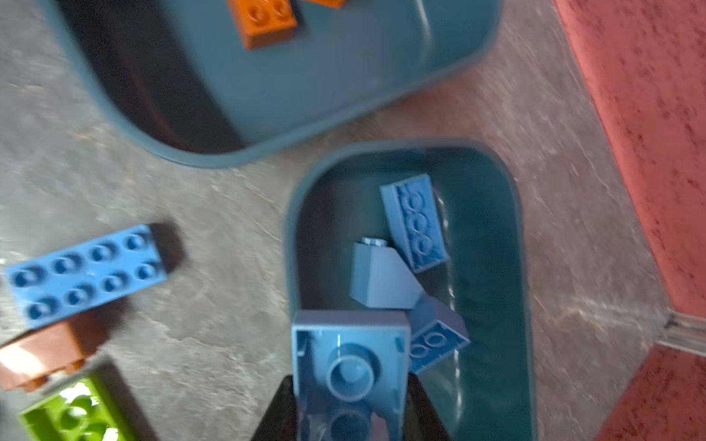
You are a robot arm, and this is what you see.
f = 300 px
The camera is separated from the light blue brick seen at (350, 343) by 7.8 cm.
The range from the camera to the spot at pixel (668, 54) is 30.7 cm.
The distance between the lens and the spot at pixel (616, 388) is 36.7 cm.
